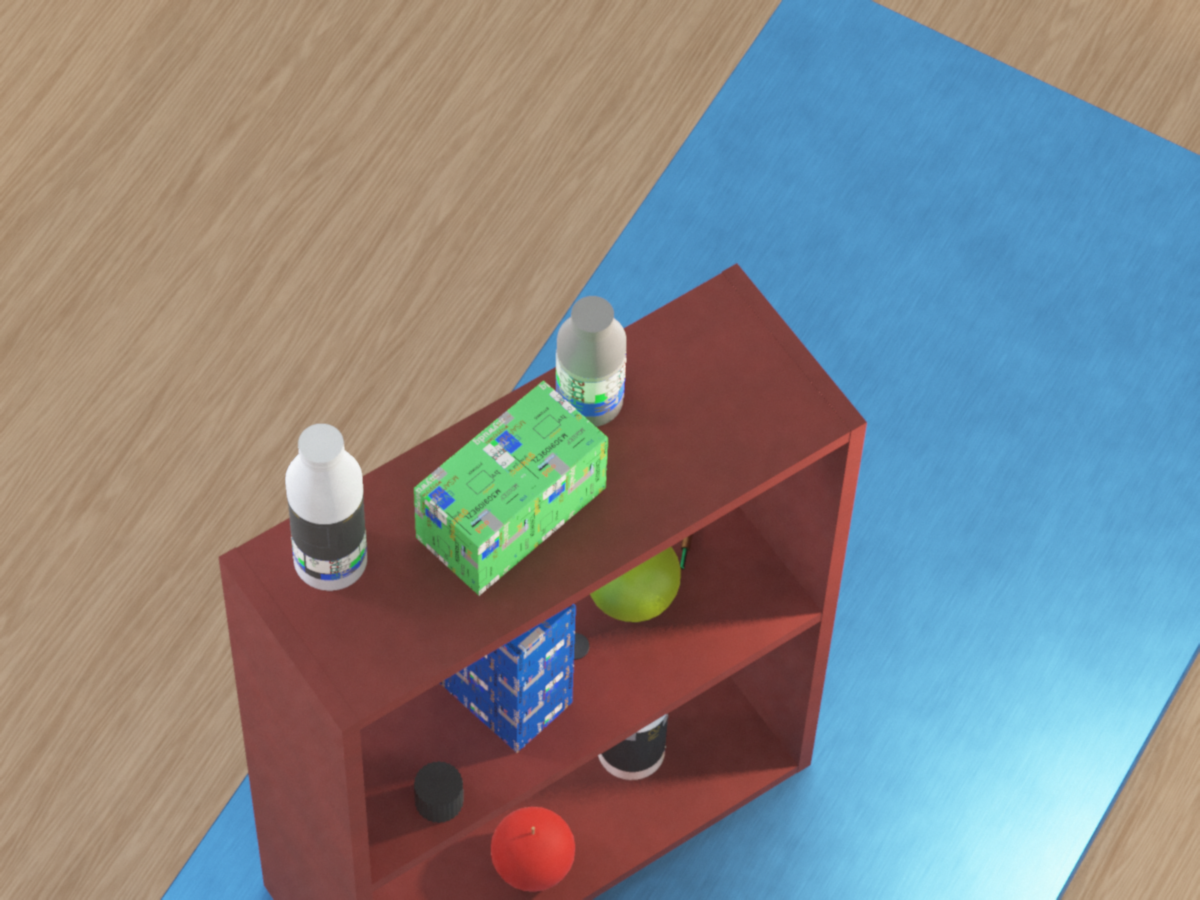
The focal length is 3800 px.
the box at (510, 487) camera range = 9 feet.
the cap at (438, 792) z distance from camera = 9 feet.
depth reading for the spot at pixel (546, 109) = 14 feet.
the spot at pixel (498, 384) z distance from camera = 14 feet.
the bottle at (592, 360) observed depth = 9 feet.
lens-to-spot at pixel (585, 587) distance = 9 feet.
